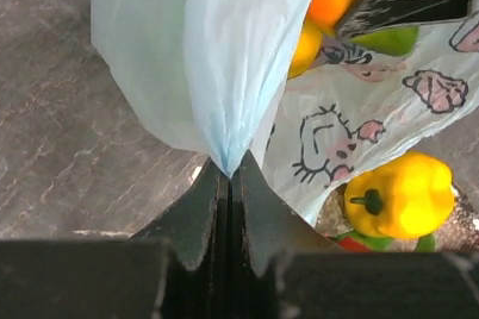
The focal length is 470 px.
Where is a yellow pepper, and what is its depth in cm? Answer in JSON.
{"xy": [403, 200], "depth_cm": 35.1}
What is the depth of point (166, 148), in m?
0.365
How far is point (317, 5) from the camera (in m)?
0.293
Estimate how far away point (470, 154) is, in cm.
48.6
